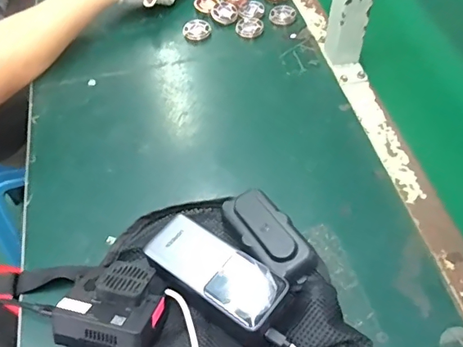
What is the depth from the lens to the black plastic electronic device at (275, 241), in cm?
43.9
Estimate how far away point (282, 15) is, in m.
0.69
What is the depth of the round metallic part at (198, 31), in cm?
68.0
